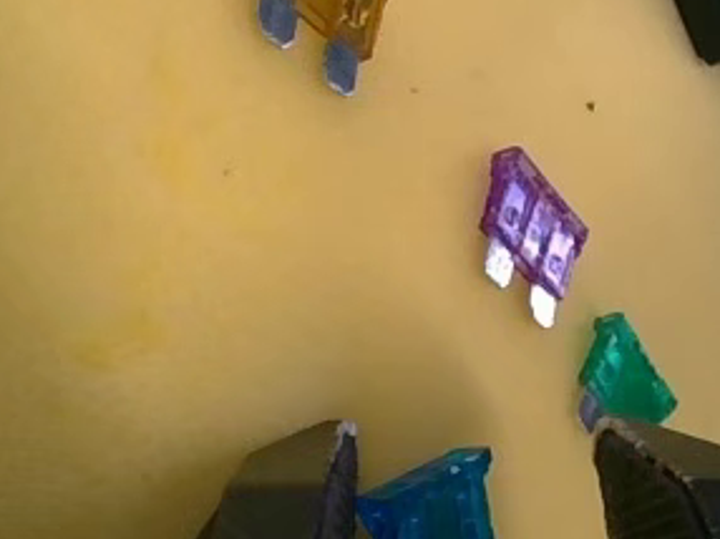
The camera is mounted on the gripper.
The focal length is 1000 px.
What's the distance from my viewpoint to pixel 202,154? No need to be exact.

0.10m

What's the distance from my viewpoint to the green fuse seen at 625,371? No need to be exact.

0.14m

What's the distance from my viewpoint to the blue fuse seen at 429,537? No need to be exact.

0.09m

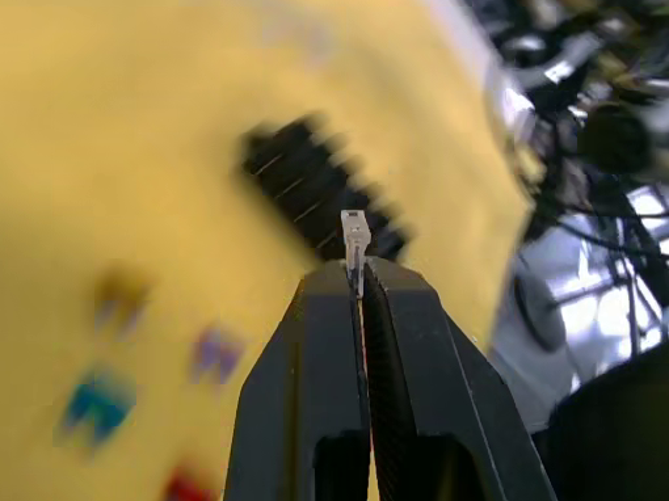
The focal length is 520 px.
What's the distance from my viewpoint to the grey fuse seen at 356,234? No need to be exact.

0.11m

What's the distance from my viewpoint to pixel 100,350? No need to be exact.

0.18m

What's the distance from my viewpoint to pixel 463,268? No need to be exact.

0.40m

